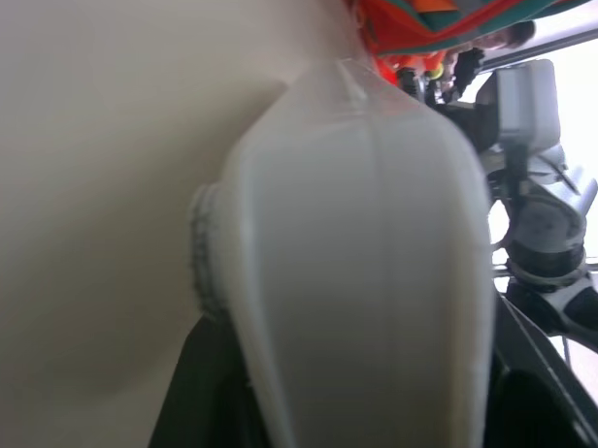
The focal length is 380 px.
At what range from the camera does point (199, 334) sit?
0.227ft

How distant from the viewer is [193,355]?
6.6cm

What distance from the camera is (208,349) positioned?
66 millimetres

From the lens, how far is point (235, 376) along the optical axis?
6.3cm

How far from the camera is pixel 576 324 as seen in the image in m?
0.35

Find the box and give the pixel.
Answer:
(370, 283)

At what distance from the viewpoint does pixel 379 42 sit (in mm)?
295

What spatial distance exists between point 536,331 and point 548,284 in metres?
0.34

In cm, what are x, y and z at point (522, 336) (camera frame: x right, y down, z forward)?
(4.0, 2.0, 6.8)

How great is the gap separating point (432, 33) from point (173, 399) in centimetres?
27.9

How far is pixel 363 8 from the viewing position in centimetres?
28.0

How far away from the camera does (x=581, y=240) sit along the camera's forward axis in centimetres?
30.7

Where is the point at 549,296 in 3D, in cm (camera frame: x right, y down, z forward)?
(23.7, 6.9, 35.6)
